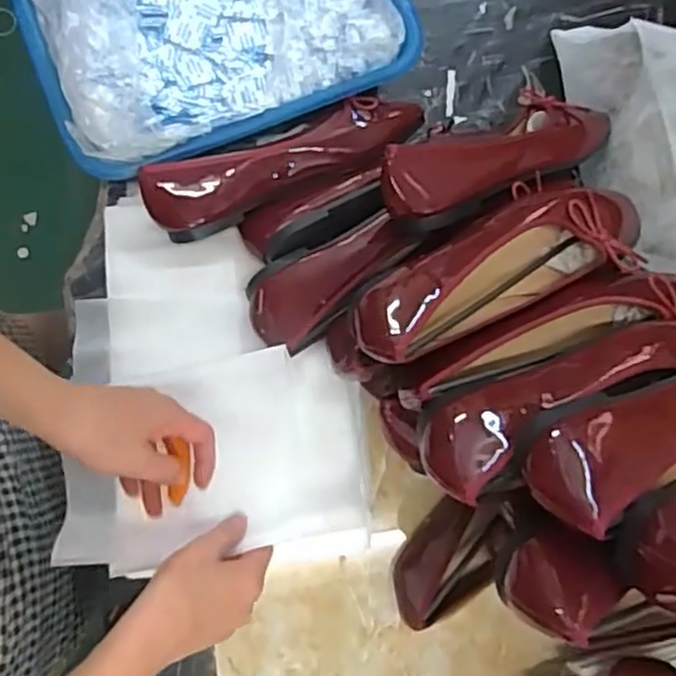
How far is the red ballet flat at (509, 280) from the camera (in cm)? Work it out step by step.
Endpoints: (355, 335), (629, 201)
Real size ≈ 23.0 cm
Size in the image = sqrt((629 - 355)^2 + (335 - 201)^2) = 305 px
Focal length ≈ 730 px
Depth = focal length * real size / size in the image = 730 * 23.0 / 305 = 55.0 cm
